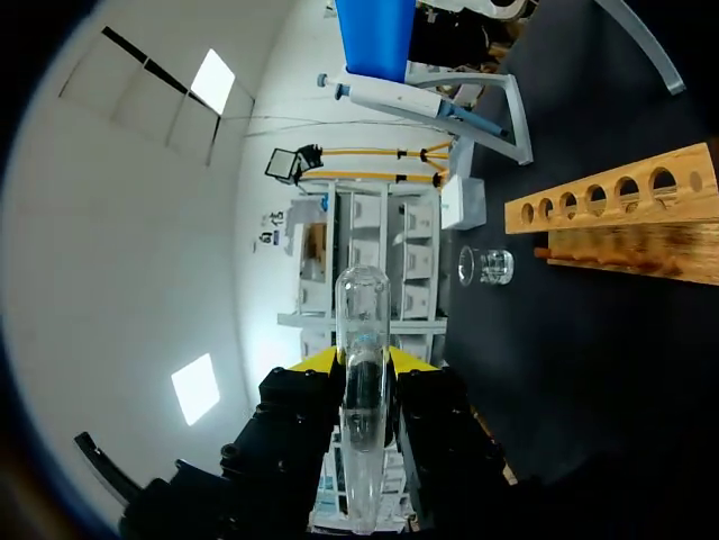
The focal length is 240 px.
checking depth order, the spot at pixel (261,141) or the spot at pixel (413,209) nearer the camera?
spot at pixel (413,209)

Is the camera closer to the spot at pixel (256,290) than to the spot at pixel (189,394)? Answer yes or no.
No.

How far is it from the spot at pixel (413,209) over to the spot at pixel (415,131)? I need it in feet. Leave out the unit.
3.6

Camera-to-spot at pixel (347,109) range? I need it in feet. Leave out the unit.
7.5

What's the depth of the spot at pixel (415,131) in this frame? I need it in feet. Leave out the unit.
7.3

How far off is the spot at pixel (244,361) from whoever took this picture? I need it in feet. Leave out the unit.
8.2

